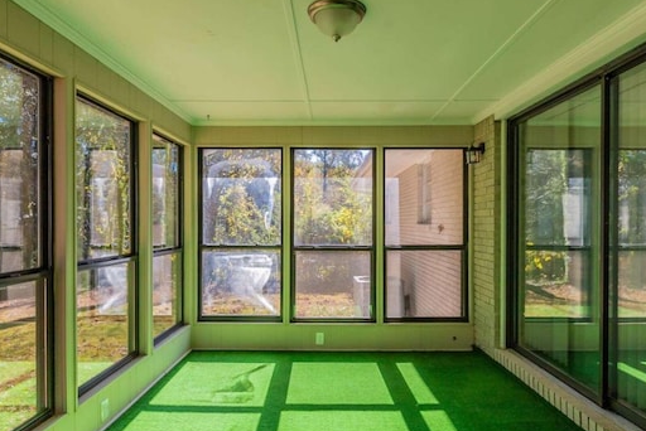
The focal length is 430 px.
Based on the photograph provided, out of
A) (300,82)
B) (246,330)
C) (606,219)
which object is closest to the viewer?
(606,219)

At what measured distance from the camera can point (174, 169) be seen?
15.6 feet

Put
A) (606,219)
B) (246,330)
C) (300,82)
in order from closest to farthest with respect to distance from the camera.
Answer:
(606,219)
(300,82)
(246,330)

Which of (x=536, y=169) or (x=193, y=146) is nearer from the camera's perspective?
(x=536, y=169)

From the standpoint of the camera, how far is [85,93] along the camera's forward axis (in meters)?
2.98

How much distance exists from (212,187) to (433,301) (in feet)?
9.48

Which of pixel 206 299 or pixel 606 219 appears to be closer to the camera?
pixel 606 219

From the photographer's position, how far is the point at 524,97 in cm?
381

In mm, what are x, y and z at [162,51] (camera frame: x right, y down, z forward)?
(-1096, -1120, 3011)

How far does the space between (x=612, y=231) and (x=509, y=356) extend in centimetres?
177

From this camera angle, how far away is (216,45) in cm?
291

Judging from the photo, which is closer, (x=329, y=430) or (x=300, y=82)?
(x=329, y=430)

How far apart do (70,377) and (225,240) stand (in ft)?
8.22

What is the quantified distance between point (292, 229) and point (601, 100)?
3.18 meters

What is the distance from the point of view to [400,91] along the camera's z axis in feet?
12.7

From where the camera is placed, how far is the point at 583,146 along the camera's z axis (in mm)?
3218

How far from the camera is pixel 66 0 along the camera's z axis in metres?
2.37

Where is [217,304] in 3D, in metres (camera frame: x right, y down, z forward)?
(-1.22, 1.04, 4.99)

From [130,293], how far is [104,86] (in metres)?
1.70

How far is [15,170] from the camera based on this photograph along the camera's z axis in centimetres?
239

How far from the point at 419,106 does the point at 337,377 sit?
278 cm

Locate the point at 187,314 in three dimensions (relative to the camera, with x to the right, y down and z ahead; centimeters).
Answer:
(-154, 113, 488)

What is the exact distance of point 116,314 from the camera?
3492mm
